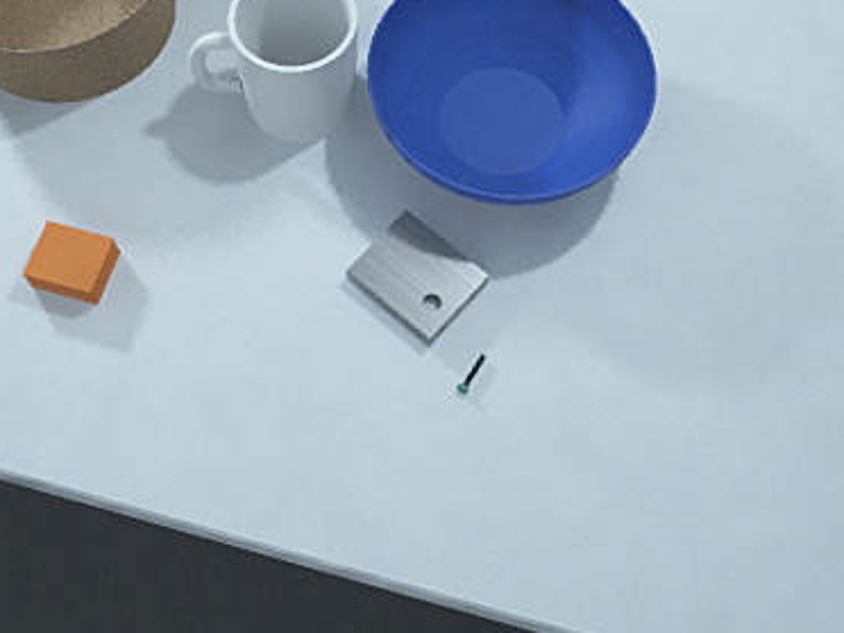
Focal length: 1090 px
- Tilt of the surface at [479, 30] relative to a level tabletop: 41 degrees
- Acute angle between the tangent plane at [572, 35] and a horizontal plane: 47 degrees
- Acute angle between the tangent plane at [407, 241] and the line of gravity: 90 degrees
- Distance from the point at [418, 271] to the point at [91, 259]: 19.2 centimeters
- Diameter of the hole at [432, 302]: 1.1 centimeters
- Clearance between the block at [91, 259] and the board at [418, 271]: 13.9 centimeters
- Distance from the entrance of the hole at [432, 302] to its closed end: 0.7 centimeters
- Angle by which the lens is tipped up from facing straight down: 22 degrees
